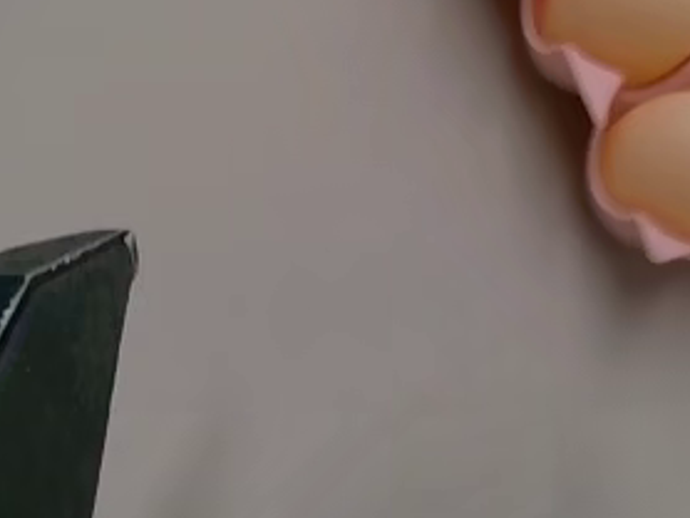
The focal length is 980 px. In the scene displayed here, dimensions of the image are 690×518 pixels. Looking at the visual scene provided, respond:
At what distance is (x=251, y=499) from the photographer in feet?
0.642

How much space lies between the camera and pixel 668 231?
22.2cm

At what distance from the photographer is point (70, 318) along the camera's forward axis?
0.084 m

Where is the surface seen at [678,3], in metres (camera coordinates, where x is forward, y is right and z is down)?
(0.231, 0.081, -0.062)

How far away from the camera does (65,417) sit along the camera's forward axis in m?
0.082

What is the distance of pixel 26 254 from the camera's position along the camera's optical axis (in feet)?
0.302

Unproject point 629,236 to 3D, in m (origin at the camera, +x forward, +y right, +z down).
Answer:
(0.228, 0.067, -0.005)

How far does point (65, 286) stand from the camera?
8.2cm

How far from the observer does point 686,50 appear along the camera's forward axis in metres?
0.235

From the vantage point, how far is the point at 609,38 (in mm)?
237

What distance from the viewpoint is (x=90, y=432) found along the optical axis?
0.091 metres

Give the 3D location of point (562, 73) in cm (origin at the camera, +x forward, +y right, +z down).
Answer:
(24.4, 5.5, -4.7)
